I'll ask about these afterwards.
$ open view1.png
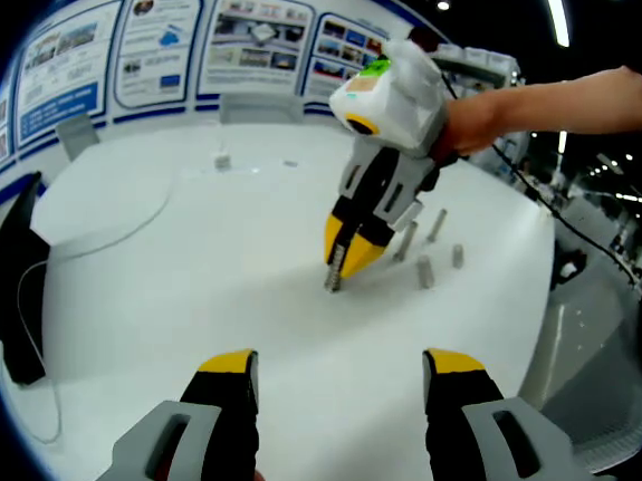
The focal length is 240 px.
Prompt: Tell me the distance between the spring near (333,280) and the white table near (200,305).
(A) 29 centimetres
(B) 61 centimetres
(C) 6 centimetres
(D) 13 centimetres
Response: D

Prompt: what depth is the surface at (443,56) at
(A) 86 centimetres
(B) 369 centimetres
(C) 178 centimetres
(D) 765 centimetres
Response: C

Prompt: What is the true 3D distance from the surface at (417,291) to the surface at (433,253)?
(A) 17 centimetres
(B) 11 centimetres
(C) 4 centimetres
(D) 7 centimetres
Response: B

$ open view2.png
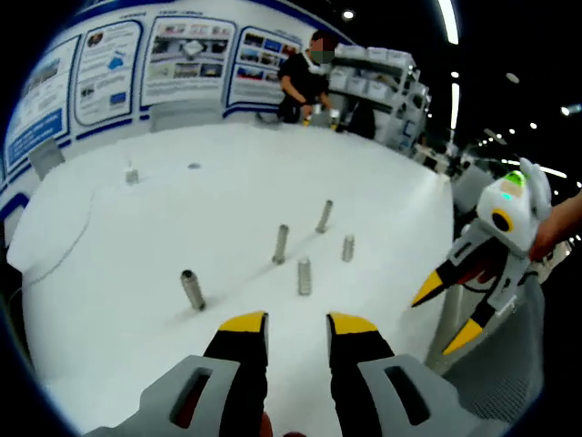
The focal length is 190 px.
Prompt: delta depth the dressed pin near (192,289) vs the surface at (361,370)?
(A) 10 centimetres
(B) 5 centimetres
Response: A

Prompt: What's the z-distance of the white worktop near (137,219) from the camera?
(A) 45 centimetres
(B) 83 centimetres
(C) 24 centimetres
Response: C

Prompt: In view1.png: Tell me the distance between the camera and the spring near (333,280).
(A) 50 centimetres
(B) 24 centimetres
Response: B

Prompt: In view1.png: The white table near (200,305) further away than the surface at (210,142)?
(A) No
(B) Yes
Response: A

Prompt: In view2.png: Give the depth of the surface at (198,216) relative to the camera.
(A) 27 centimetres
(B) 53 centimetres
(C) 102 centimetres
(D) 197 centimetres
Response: A

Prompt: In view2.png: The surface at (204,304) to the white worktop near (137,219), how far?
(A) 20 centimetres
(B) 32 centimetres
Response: A

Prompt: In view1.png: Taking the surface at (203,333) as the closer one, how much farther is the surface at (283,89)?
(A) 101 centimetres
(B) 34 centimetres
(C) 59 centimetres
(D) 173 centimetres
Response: D

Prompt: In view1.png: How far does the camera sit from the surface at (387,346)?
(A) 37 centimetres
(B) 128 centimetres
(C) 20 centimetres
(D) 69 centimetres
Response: C

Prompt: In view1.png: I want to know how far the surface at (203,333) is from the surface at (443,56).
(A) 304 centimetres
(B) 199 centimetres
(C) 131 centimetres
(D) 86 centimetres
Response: A

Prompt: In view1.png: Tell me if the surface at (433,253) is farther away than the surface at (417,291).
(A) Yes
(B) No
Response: A

